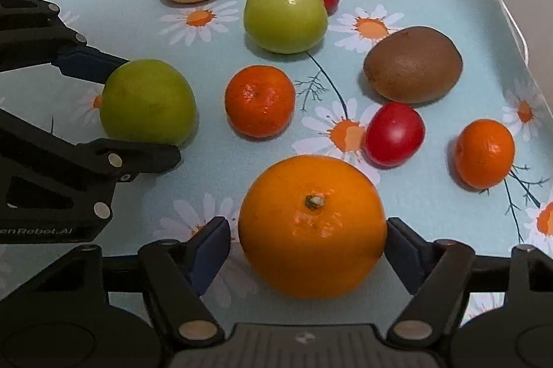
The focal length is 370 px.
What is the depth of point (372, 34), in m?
0.266
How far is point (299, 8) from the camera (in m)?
0.214
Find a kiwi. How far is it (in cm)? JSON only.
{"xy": [414, 65], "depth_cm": 20.3}
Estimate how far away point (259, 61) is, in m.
0.246
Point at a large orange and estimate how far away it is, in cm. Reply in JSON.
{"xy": [311, 217], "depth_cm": 11.6}
